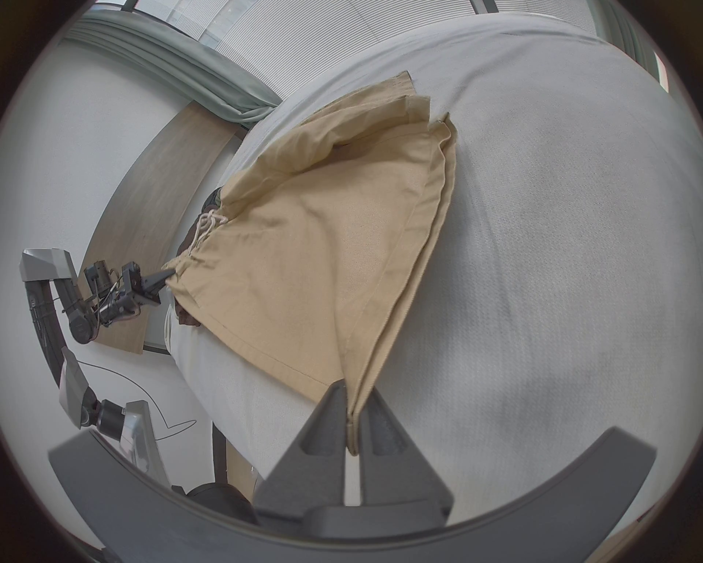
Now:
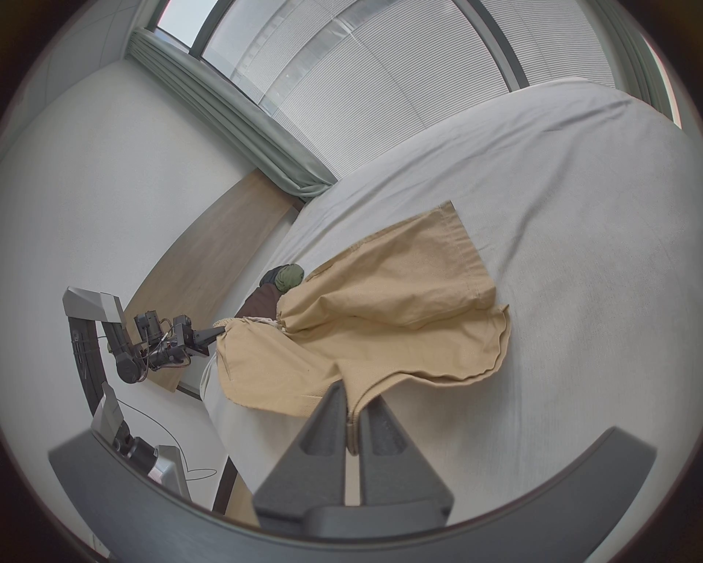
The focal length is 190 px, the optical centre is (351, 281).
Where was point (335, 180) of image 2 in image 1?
[280, 101]
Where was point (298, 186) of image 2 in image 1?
[240, 111]
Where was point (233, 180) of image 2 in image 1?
[168, 117]
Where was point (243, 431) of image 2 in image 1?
[197, 359]
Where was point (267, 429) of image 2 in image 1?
[214, 344]
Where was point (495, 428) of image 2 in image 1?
[461, 253]
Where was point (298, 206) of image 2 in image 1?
[241, 134]
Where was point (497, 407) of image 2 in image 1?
[458, 227]
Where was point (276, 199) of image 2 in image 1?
[217, 129]
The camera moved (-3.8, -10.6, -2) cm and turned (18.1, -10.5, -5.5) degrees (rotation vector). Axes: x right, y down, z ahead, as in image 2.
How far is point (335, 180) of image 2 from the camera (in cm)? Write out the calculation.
In image 1: (280, 101)
Lens distortion: too large to triangulate
Depth ≈ 129.8 cm
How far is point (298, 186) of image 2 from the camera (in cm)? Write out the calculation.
In image 1: (240, 111)
Lens distortion: too large to triangulate
Depth ≈ 126.4 cm
